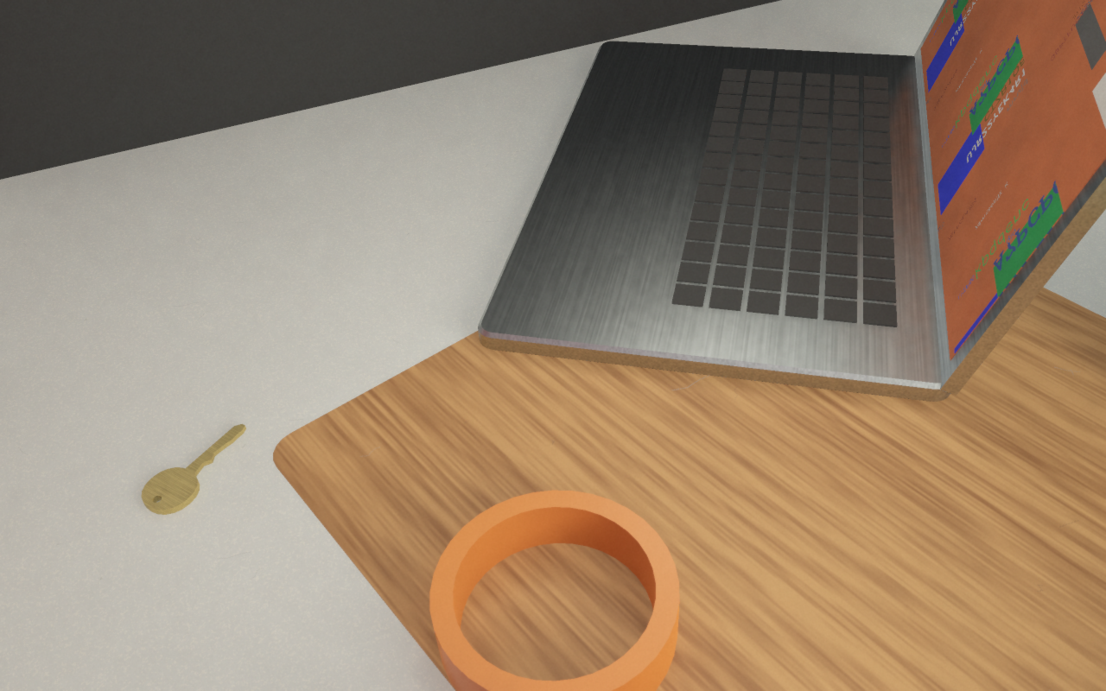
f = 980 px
[request] What distance separates the key at <183, 480> from the camera?
[reply] 44.4 centimetres
[request] what depth is pixel <768, 519> at
[reply] 41.4 centimetres
[request] What's the distance to pixel <912, 145> from the camera position?
[reply] 60.5 centimetres
